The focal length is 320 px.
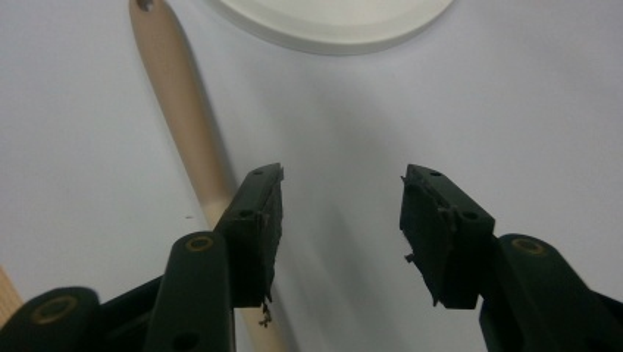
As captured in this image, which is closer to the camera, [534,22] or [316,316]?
[316,316]

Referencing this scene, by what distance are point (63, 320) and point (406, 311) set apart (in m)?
0.167

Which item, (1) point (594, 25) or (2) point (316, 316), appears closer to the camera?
(2) point (316, 316)

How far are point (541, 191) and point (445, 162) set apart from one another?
71mm

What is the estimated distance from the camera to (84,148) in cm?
15.7

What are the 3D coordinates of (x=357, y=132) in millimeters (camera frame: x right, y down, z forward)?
(27, -25, 187)

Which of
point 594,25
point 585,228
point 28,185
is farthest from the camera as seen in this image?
point 594,25

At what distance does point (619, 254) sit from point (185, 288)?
0.918 feet

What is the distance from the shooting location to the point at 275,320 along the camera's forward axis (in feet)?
0.541

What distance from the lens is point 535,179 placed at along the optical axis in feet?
0.680

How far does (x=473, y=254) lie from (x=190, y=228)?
134mm

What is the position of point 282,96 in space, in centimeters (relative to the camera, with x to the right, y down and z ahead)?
(-1.6, -4.5, 18.0)

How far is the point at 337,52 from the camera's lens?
7.36 inches

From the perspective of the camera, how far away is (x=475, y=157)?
200mm

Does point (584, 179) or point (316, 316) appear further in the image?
point (584, 179)

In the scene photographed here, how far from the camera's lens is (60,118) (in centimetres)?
15.7

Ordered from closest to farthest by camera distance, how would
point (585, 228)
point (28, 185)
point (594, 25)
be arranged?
point (28, 185) → point (585, 228) → point (594, 25)

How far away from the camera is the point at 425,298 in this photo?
18.3cm

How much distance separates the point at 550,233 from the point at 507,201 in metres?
0.037

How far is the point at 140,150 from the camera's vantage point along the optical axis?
16.2 centimetres

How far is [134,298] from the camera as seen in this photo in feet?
0.212

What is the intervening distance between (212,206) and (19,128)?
0.333 ft

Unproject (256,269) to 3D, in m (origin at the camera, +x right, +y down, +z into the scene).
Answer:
(-0.013, 0.022, 0.075)
